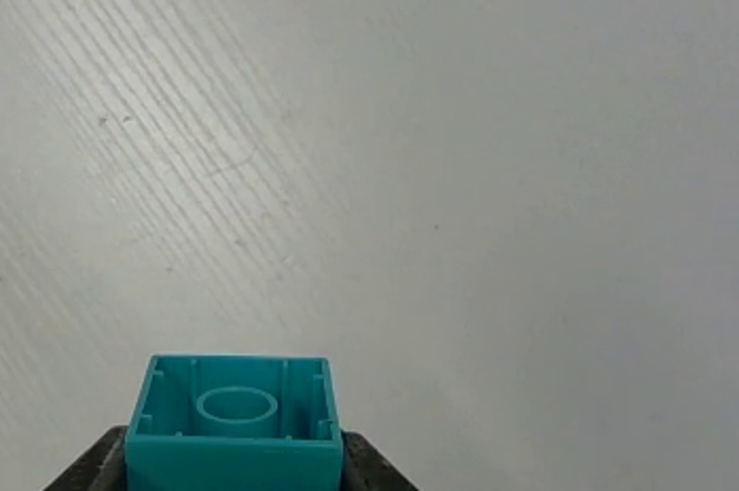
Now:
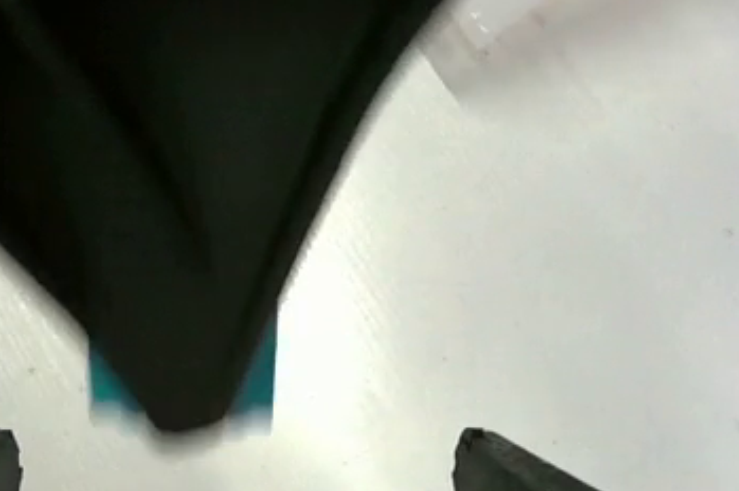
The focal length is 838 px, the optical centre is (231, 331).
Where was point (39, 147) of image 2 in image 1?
moved
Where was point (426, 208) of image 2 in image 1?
[410, 46]
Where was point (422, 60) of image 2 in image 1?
out of view
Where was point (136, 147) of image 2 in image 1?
moved
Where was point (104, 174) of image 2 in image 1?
moved
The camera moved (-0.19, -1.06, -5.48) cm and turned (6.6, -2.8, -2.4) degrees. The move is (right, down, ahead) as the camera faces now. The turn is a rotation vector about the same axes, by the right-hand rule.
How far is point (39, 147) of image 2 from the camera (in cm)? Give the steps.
Same point in image 1: it moved, so can't triangulate
Estimated depth ≈ 10.4 cm
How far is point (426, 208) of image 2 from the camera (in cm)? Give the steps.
Same point in image 1: (410, 46)
Lens distortion: small
Without the rotation = (410, 46) rotated by (-6.6, 2.8, 2.4) degrees = (457, 156)
Disparity in y = 156 - 208 = -52 px
Pixels from centre = 156 - 331 = -175 px
Depth = (focal length × move down - pixels from centre × move ahead) / disparity = (838 × (-1.06) - (-175) × (-5.48)) / (-52) = (-888.28 - 959) / (-52) = -1847.28 / (-52) = 35.5 cm
